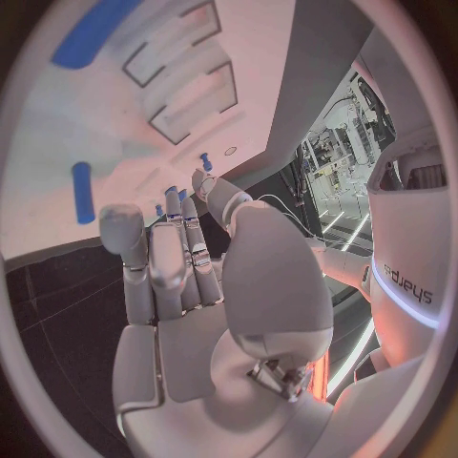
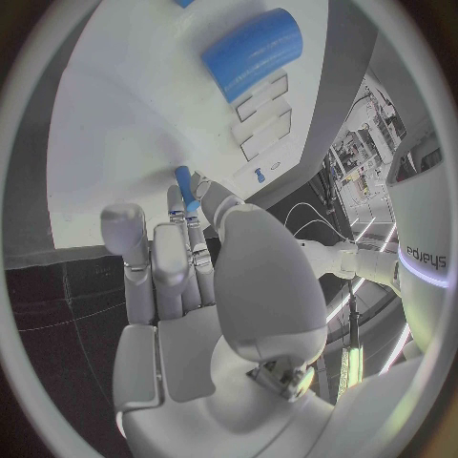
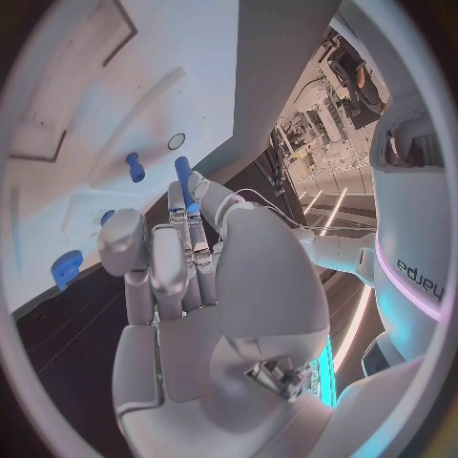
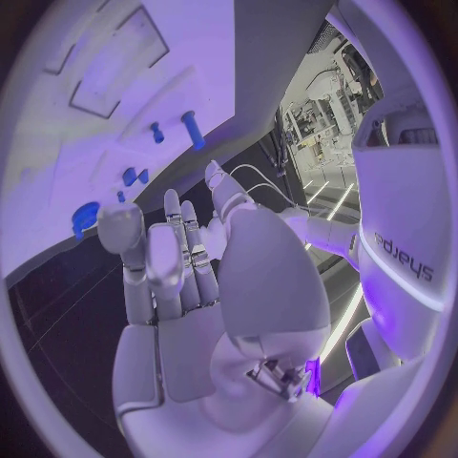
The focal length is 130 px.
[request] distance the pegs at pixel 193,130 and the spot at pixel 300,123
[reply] Straight line: 152.8 inches.
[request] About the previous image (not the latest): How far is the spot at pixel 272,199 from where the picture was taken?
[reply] Roughly 25.7 inches.
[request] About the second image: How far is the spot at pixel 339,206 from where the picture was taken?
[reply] The spot at pixel 339,206 sits about 42.0 inches away.
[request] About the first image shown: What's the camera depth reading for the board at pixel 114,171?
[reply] 4.2 inches, roughly.
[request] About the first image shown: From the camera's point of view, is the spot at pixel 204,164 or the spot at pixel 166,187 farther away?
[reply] The spot at pixel 166,187 is further away.
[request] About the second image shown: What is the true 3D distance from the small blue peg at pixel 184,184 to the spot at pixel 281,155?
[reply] I'd say 7.7 inches.
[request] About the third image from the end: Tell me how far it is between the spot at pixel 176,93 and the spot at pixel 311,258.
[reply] It comes to 16.9 inches.
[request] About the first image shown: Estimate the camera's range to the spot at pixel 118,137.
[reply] Close to 3.0 inches.
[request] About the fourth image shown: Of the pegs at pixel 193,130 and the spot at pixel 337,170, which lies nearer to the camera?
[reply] The closer one is the pegs at pixel 193,130.
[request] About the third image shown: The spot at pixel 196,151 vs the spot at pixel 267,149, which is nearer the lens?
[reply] The spot at pixel 196,151, it seems.
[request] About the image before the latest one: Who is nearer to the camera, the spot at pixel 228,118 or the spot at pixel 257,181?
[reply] The spot at pixel 228,118.
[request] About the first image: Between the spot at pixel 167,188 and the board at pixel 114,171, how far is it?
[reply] They're about 4.3 inches apart.
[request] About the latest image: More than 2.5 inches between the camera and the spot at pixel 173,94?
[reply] Yes.
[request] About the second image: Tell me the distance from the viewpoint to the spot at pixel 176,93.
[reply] Depth: 2.7 inches.
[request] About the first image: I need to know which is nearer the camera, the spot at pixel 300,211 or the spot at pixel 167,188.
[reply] The spot at pixel 167,188 is closer to the camera.
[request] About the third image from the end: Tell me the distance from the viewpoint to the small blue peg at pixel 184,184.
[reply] The small blue peg at pixel 184,184 sits about 4.9 inches away.
